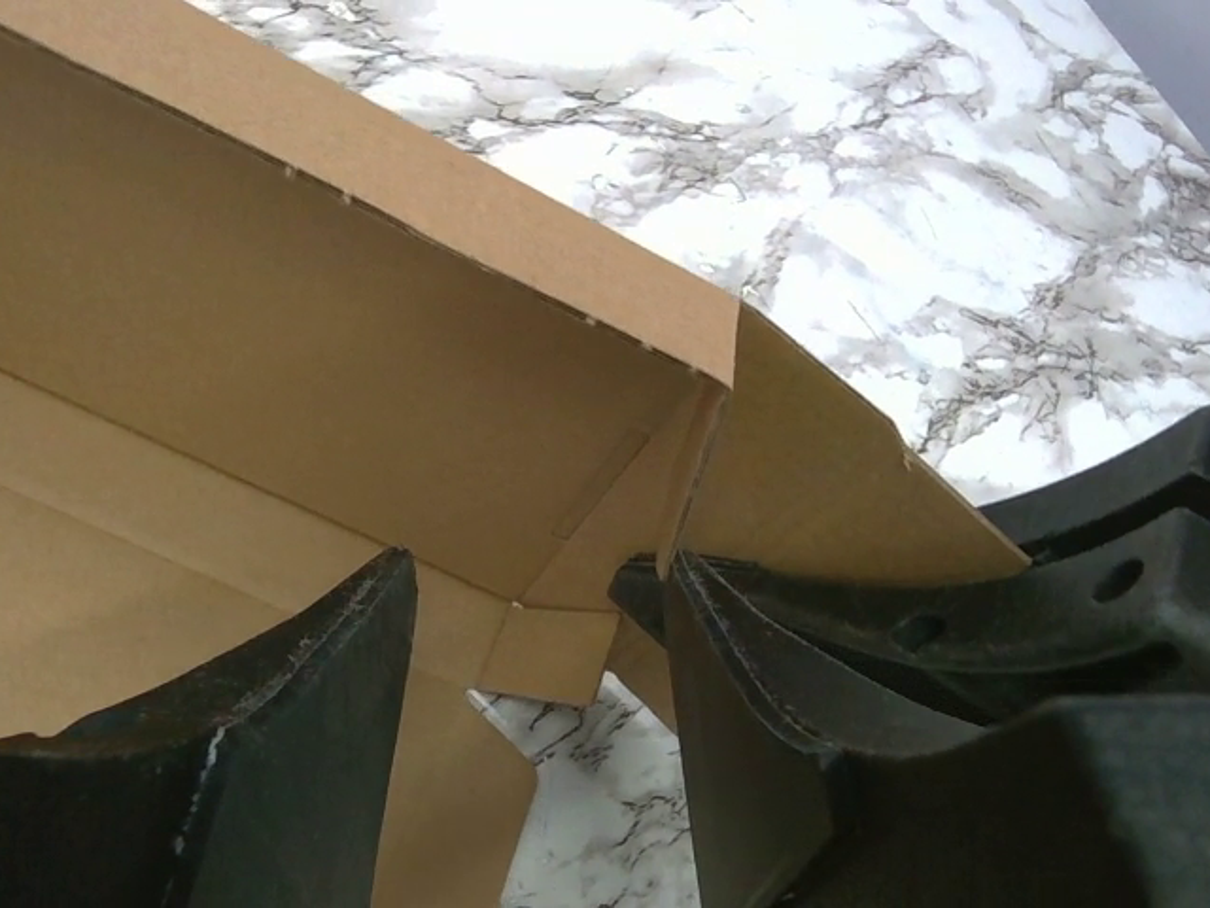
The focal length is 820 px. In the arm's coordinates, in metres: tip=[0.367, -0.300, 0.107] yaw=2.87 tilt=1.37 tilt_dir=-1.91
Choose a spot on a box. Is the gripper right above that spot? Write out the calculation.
Box: at (199, 345)
Where the gripper would land: (446, 676)
Error right in the picture ≈ -0.069 m
Error up in the picture ≈ 0.050 m
Picture right, in the arm's axes = (cos(yaw), sin(yaw)) = (cos(2.87), sin(2.87)) = (-0.963, 0.268)
Picture up, in the arm's axes = (-sin(yaw), cos(yaw)) = (-0.268, -0.963)
Move = error right · picture right + error up · picture up = -0.069 · (-0.963, 0.268) + 0.050 · (-0.268, -0.963) = (0.053, -0.067) m
Goal = tip + move = (0.367, -0.300) + (0.053, -0.067) = (0.420, -0.367) m
Distance to move = √(0.053² + (-0.067)²) = 0.085 m
Lined up (within 0.02 m)? 0.085 ≥ 0.02, so no
